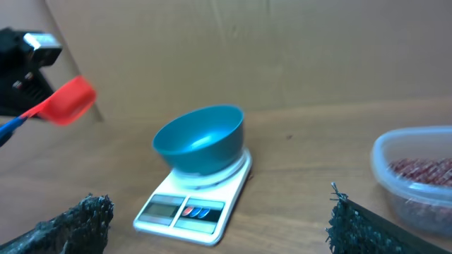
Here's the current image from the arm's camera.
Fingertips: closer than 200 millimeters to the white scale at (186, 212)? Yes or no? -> no
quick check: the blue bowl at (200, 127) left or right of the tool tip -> Hmm, left.
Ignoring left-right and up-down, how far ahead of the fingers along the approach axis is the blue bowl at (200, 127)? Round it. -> About 0.37 meters.
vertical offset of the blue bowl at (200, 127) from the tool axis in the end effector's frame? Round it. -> Move 0.13 meters down.
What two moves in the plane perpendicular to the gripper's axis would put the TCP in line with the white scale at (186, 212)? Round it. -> You'd move 0.06 meters left and 0.19 meters down.
